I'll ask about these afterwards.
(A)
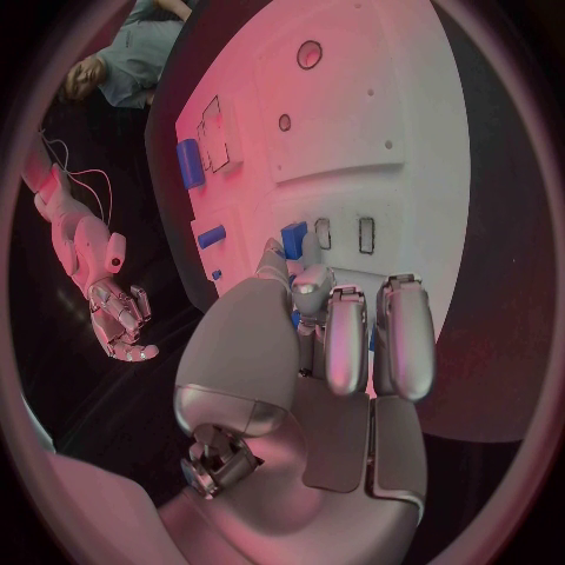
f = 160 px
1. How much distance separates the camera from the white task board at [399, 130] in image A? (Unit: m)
0.071
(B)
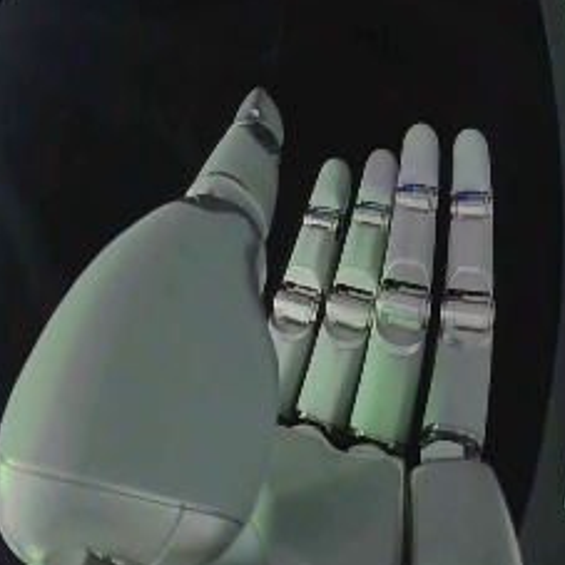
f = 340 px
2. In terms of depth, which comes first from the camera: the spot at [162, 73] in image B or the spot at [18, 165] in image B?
spot at [162, 73] in image B
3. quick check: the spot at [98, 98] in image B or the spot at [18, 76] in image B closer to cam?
spot at [98, 98] in image B
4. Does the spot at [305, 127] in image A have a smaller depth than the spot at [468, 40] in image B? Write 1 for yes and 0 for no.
1
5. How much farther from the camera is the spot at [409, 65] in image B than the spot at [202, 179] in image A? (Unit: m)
0.246
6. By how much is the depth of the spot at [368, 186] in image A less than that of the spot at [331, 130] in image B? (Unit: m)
0.362
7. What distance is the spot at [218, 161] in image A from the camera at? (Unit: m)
0.153
